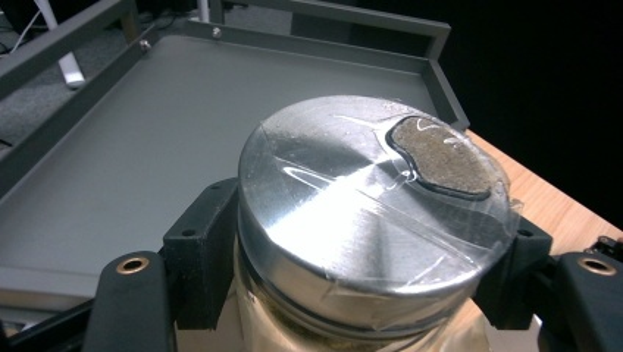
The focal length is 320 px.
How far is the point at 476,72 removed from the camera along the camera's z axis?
88.6 cm

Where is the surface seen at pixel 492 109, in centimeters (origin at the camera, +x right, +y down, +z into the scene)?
(51.1, -19.0, 89.4)

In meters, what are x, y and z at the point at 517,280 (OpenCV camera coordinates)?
(0.048, 0.025, 0.074)

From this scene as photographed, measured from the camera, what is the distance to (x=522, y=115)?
0.84 metres

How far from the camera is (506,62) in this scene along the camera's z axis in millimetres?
818

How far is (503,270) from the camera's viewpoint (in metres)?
0.07

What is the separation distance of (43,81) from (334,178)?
2.02 metres

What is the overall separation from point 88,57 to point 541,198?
213.8 centimetres

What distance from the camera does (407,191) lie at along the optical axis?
0.07m

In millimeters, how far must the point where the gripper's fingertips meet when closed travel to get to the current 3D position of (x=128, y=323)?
75

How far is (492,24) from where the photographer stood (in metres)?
0.81

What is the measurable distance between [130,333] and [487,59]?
100.4 centimetres

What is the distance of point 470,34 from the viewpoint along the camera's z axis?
855 mm

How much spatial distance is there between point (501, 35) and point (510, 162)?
1.609 feet

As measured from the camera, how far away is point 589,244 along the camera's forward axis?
15.75 inches

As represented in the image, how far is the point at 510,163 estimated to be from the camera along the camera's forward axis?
0.49 m

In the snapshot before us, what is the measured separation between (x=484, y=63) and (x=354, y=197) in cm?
96.7

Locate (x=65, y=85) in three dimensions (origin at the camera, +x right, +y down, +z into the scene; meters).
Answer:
(-1.199, -0.442, 1.539)
